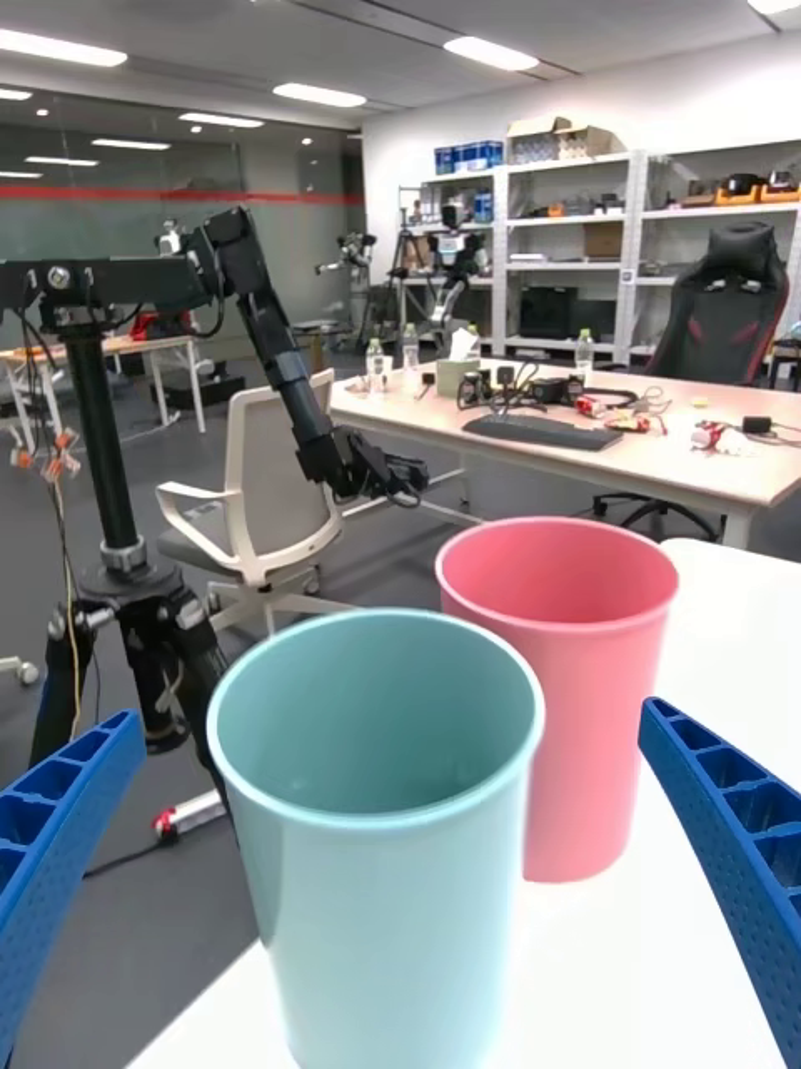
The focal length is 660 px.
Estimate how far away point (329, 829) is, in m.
0.256
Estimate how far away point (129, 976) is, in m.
1.235
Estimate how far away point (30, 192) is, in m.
6.029
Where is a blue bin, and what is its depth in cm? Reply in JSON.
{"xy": [381, 820], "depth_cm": 25.6}
